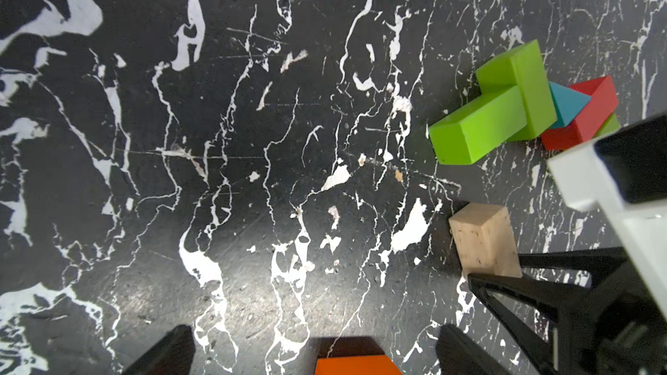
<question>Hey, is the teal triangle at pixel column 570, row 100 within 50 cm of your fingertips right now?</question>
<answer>yes</answer>
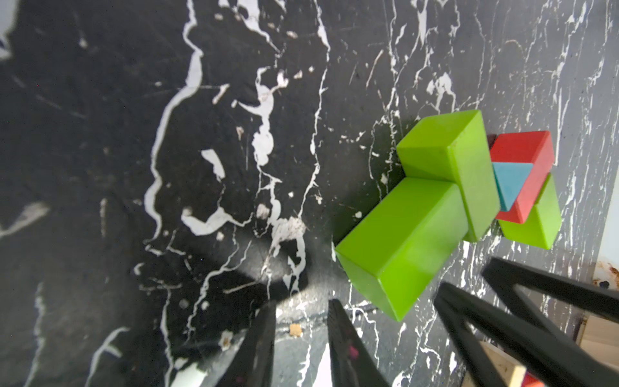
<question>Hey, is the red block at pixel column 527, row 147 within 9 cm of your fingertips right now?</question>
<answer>no</answer>
